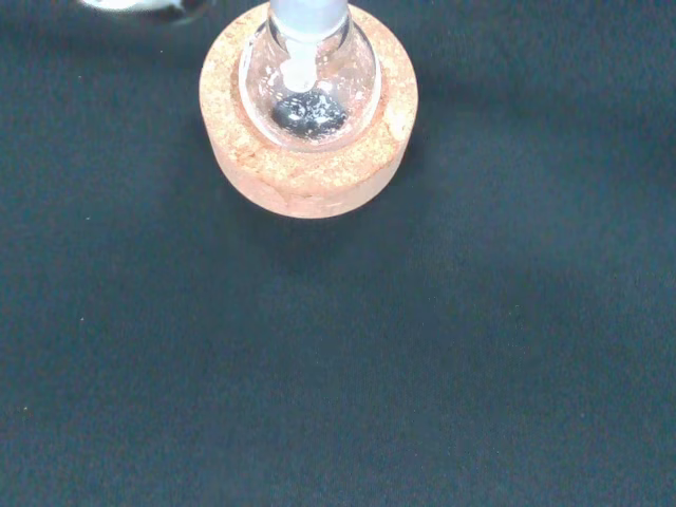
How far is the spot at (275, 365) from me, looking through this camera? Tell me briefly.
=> 233 mm from the camera.
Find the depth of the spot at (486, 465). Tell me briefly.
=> Roughly 228 mm.
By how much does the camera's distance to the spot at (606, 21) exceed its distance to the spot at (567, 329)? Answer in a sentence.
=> My estimate is 41 mm.
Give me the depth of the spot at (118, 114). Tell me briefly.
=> About 256 mm.
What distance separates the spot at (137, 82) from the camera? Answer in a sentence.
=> Its depth is about 260 mm.
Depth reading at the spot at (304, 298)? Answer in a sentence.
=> The camera is 241 mm from the spot at (304, 298).
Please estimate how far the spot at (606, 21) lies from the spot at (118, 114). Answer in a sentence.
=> They're about 211 mm apart.
